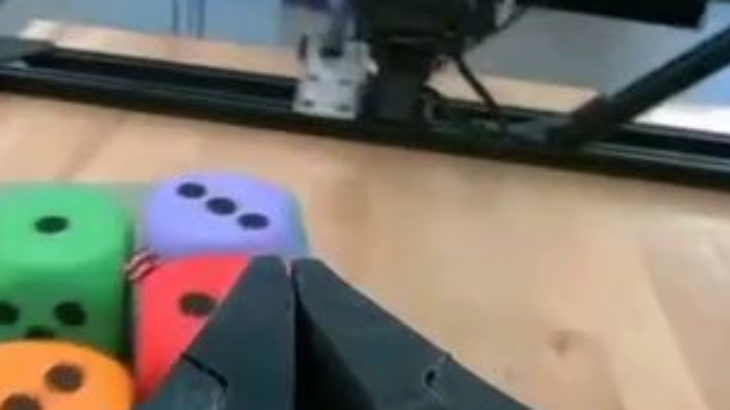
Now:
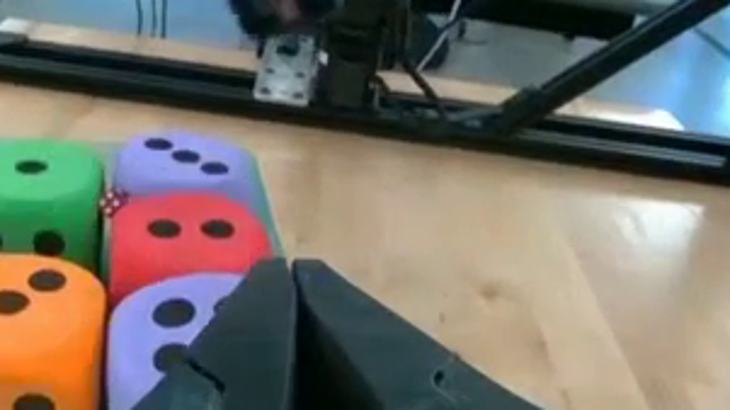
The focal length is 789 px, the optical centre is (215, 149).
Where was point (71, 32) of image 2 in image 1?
[102, 34]
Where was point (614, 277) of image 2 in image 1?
[700, 323]
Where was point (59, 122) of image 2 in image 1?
[88, 144]
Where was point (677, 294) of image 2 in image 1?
out of view
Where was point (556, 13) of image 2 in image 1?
[627, 0]
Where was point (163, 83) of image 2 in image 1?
[199, 95]
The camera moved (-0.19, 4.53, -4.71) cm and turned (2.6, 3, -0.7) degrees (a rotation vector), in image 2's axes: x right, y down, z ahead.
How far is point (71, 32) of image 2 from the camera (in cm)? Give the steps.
Match in image 1: (102, 34)
Lens distortion: small
Corrected for the turn = (102, 34) rotated by (-2.6, -3, 0.7) degrees = (61, 68)
Shift in y = 68 - 32 = 36 px
Pixels from centre = 68 - 149 = -81 px
Depth = (focal length * move down - pixels from centre * move ahead) / shift = (789 * 4.53 - (-81) * (-4.71)) / 36 = (3574.17 - 381.51) / 36 = 3192.66 / 36 = 88.7 cm
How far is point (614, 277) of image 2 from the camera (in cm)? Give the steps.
Match in image 1: (700, 323)
Lens distortion: small
Corrected for the turn = (700, 323) rotated by (-2.6, -3, 0.7) degrees = (647, 361)
Shift in y = 361 - 277 = 84 px
Pixels from centre = 361 - 149 = 212 px
Depth = (focal length * move down - pixels from centre * move ahead) / shift = (789 * 4.53 - 212 * (-4.71)) / 84 = (3574.17 - (-998.52)) / 84 = 4572.69 / 84 = 54.4 cm
